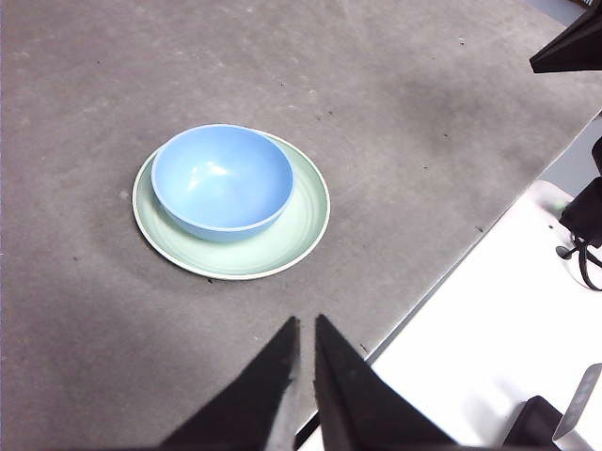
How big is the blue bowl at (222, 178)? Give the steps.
True span ≈ 13.8 cm
Edge pixels: (152, 183), (293, 183)
Span in pixels = 293 − 152 = 141 px
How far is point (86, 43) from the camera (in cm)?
57.8
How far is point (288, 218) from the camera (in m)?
0.458
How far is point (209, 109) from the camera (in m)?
0.548
